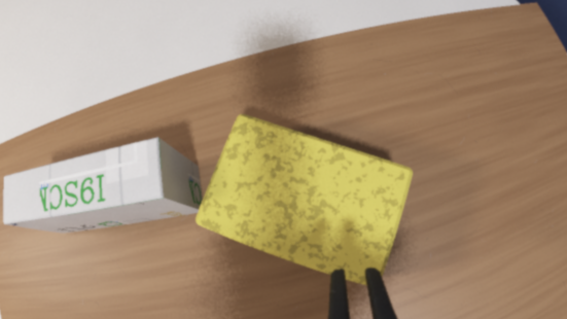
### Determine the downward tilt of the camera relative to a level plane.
74 degrees.

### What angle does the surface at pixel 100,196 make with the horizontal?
0 degrees.

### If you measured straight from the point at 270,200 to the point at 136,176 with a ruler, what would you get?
62 mm.

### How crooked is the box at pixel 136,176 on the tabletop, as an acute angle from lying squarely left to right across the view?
11 degrees.

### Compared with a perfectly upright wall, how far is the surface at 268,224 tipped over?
90 degrees.

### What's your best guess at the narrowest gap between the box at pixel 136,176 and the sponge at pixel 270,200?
10 mm.

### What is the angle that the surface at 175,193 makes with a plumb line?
0 degrees.

